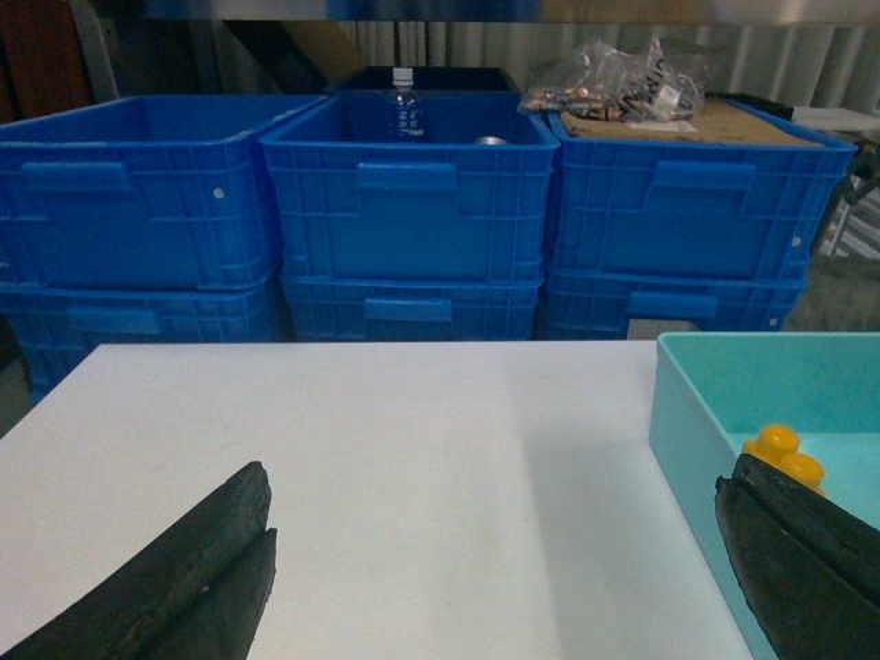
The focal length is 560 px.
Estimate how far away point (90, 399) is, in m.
0.527
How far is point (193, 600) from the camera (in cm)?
7.4
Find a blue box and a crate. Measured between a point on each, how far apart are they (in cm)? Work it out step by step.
Blue box: pixel (722, 385), depth ≈ 46.0 cm
Crate: pixel (447, 209), depth ≈ 59.7 cm
Offset across the image ≈ 29.1 cm
Depth offset = 59.7 − 46.0 = 13.7 cm
Distance = √(offset across the image² + depth offset²) = √(29.1² + 13.7²) = 32.2 cm
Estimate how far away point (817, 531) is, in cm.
7.9
